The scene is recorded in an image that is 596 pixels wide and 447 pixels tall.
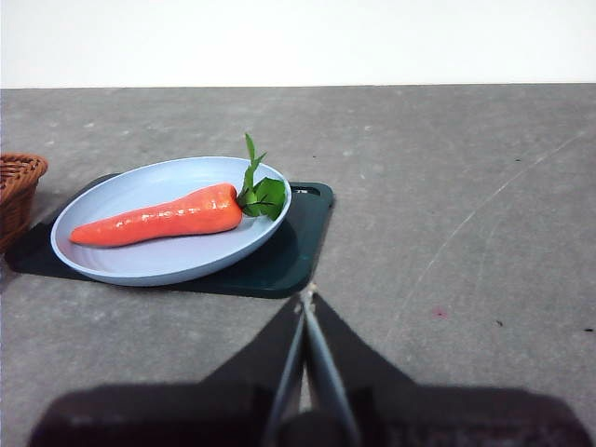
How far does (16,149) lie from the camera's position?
58.2 centimetres

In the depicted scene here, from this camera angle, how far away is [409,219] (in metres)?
0.378

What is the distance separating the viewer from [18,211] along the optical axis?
0.371 metres

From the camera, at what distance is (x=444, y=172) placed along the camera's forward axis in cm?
44.5

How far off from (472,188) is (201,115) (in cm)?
42.1

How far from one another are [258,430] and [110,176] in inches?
18.36

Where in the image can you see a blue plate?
(149, 265)

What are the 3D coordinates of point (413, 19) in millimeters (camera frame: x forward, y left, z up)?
(655, -168, 316)

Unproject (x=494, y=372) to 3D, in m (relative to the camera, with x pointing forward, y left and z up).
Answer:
(0.243, -0.109, -0.087)

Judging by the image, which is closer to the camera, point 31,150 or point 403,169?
point 403,169

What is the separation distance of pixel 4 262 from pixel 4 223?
0.035m

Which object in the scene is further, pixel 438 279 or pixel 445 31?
pixel 445 31

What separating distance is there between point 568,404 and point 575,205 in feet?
0.704

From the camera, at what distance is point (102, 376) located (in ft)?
0.851

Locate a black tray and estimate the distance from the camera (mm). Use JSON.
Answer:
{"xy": [289, 251], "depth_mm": 340}

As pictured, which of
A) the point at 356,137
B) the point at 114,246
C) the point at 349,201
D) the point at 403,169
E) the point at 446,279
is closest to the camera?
the point at 446,279

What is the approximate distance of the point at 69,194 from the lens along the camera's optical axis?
18.18 inches

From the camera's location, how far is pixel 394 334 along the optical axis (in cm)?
27.2

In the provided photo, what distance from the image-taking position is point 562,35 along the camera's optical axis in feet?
2.063
